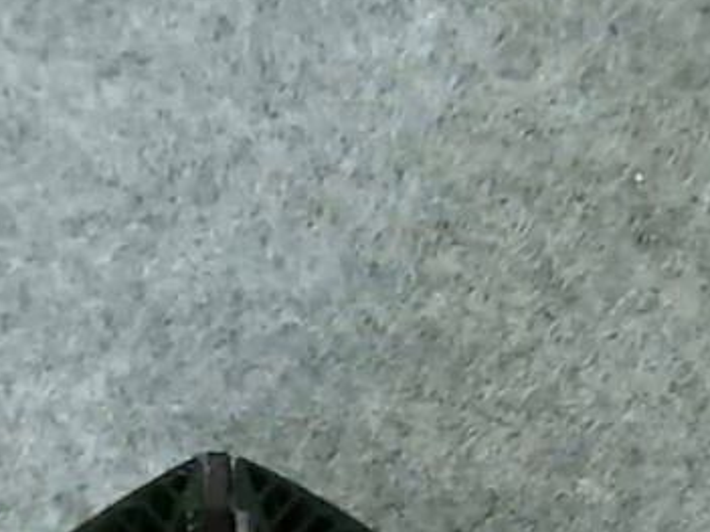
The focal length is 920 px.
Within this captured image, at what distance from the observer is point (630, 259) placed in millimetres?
143

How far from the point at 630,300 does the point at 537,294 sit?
0.049 ft

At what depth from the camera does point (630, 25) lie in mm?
140

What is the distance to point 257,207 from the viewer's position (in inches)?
5.03

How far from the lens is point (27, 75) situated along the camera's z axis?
11.8cm

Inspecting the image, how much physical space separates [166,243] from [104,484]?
0.04m

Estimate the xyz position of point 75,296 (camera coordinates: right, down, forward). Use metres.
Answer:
(-0.038, 0.004, 0.123)

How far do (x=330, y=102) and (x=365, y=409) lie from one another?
44mm

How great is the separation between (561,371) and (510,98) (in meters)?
0.04

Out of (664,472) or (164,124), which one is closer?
(164,124)

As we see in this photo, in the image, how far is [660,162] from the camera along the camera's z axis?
0.470 ft

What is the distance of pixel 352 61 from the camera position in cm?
13.0

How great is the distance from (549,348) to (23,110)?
0.271ft

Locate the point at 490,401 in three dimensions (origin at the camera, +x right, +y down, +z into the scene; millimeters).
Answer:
(20, 20, 140)

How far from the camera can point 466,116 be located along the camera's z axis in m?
0.14

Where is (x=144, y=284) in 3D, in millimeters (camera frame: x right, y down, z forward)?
(-29, 2, 125)

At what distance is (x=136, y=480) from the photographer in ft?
0.42

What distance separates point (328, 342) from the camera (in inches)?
5.21

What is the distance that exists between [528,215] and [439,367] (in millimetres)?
26

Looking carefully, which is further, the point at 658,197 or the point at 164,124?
the point at 658,197
